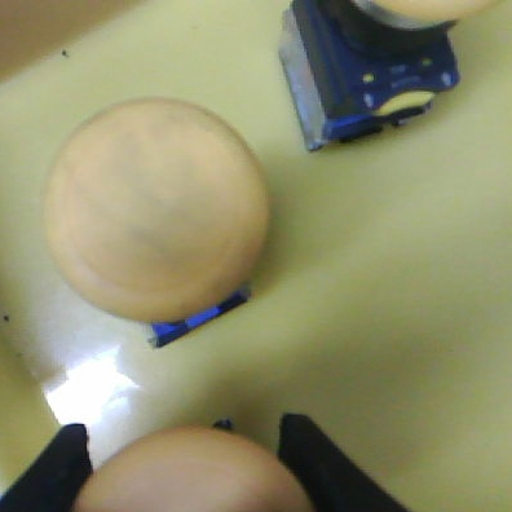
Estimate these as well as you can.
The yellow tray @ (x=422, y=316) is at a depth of 17.9 cm.
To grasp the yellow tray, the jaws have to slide right.
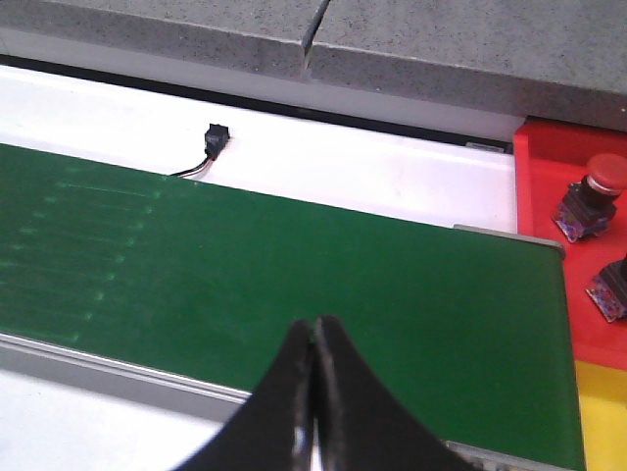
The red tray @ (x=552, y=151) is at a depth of 48.4 cm.
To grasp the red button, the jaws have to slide right.
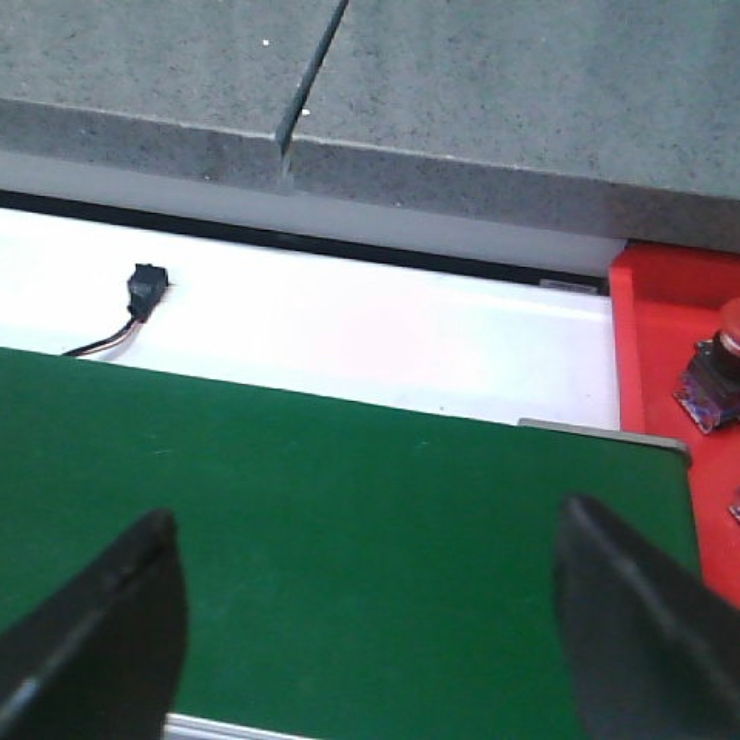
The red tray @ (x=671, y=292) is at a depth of 49.9 cm.
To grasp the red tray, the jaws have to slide right.
